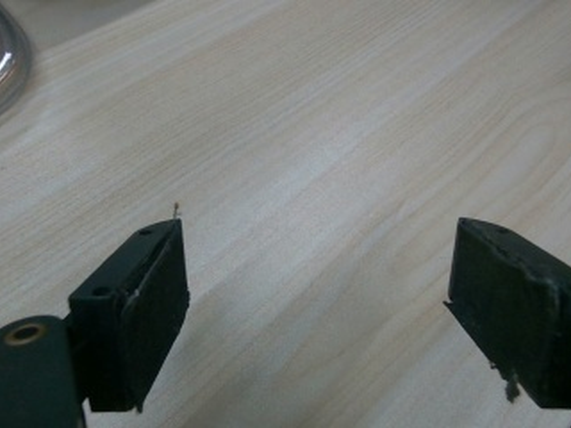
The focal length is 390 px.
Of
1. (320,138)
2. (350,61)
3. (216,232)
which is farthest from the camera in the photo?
(350,61)

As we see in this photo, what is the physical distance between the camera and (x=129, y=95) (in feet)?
0.506

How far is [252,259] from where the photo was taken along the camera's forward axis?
0.128 metres

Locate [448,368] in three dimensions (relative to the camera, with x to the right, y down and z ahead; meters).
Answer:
(0.050, 0.047, 0.117)

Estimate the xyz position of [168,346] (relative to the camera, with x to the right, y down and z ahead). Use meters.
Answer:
(-0.025, 0.029, 0.083)

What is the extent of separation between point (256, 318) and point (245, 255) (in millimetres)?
21

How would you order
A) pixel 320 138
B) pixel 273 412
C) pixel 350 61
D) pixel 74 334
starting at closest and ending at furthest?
pixel 74 334
pixel 273 412
pixel 320 138
pixel 350 61

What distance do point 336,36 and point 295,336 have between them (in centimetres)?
13.6

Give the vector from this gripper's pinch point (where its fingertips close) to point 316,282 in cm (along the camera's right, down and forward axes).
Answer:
(-0.1, 1.5, 1.2)

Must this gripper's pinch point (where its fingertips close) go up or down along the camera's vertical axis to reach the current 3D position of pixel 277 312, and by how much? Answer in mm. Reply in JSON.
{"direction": "down", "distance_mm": 23}

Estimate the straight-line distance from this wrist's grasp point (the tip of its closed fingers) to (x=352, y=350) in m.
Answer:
0.035

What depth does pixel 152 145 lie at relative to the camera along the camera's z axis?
14.4 centimetres

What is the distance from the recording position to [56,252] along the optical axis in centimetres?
12.3

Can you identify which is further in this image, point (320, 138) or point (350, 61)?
point (350, 61)

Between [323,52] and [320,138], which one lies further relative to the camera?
[323,52]

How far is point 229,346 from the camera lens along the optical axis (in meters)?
0.115

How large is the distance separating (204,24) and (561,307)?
0.567ft

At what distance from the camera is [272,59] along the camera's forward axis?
16.9cm

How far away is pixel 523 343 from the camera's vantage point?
0.228 feet

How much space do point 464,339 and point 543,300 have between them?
0.064 meters

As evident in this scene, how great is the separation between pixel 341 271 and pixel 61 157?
107mm

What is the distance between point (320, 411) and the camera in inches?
4.29

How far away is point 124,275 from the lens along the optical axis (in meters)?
0.069

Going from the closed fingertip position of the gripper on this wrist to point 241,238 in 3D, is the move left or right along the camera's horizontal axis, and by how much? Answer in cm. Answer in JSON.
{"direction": "left", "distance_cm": 2.5}

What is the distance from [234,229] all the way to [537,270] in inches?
3.52

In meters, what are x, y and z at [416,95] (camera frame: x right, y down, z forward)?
(0.057, -0.051, 0.167)
